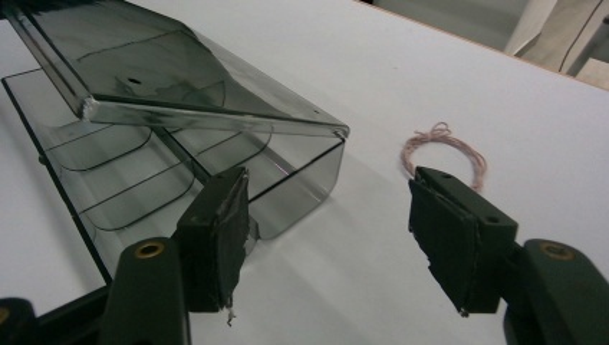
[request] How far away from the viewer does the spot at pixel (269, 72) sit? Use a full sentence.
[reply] Seen from the camera, the spot at pixel (269, 72) lies at a depth of 30.5 centimetres.
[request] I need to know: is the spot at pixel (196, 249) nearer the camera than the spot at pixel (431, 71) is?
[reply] Yes
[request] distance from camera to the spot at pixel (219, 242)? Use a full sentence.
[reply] From where the picture was taken, the spot at pixel (219, 242) is about 7.0 centimetres away.
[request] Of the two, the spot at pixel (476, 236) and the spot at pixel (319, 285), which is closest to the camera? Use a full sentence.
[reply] The nearer to the camera, of the spot at pixel (476, 236) and the spot at pixel (319, 285), is the spot at pixel (476, 236).
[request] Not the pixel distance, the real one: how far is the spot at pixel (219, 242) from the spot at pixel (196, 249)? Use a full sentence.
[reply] distance from the spot at pixel (219, 242) to the spot at pixel (196, 249) is roughly 0.5 centimetres
